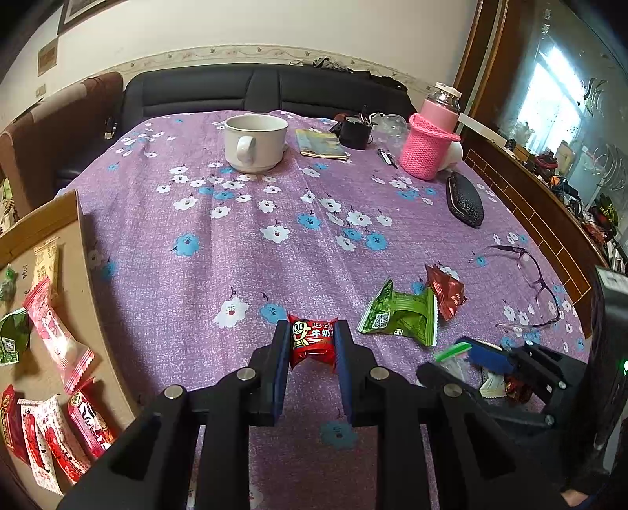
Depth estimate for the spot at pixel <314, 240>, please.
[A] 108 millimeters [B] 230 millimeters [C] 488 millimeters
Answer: [B] 230 millimeters
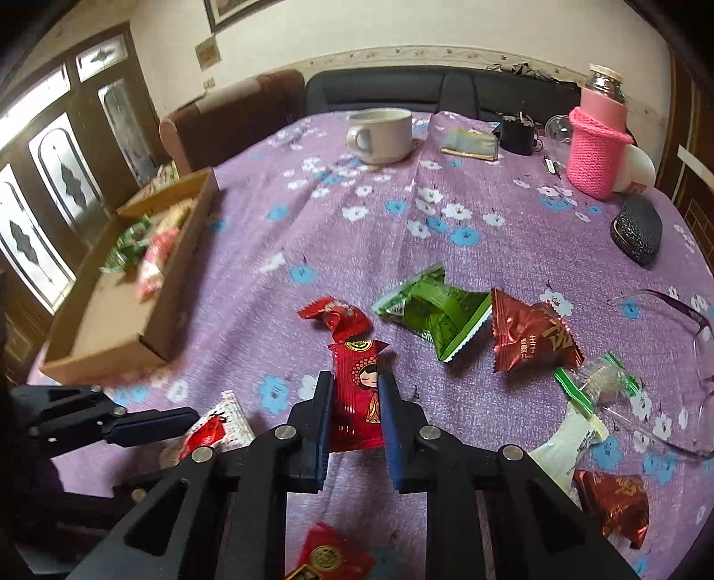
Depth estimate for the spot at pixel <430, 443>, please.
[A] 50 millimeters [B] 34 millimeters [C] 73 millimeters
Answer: [C] 73 millimeters
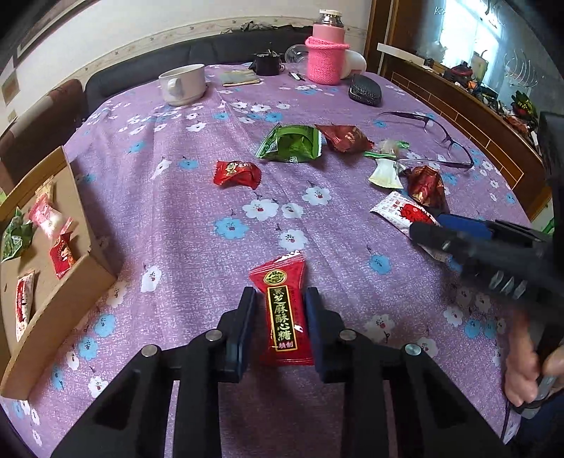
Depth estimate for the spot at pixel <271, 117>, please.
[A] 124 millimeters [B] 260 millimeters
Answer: [B] 260 millimeters
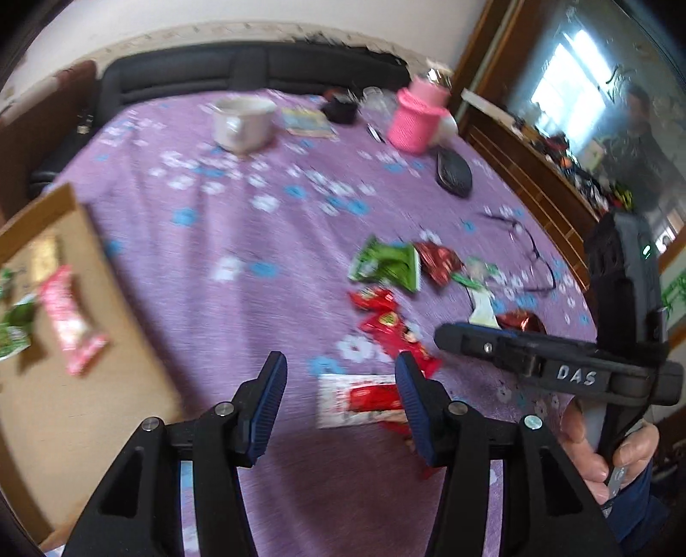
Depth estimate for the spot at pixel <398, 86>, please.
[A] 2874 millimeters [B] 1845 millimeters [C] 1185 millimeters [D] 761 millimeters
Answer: [C] 1185 millimeters
